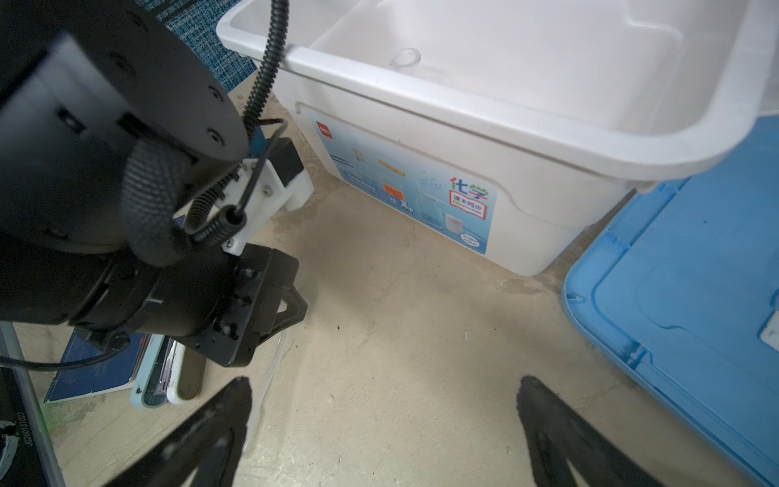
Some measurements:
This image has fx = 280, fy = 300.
Would pushing the blue lid near (672,286) toward the gripper mean moving it leftward in the camera's view?
Yes
With x increasing rightward, is the step dx from the blue lid near (672,286) to the image centre positive?
No
